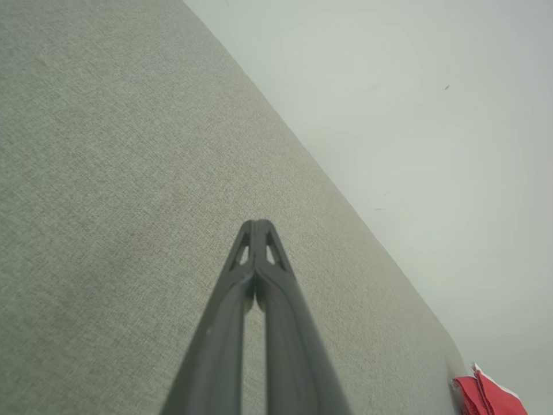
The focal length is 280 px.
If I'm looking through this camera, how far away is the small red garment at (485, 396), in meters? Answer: Approximately 0.429 meters.
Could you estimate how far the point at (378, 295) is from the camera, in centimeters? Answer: Estimated at 37.3 centimeters.
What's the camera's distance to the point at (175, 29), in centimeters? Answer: Roughly 30.6 centimeters from the viewpoint.
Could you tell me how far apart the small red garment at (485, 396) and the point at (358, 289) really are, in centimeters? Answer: About 30.4 centimeters, straight-line.
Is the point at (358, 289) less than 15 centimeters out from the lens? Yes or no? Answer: no
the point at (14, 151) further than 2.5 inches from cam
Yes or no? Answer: yes
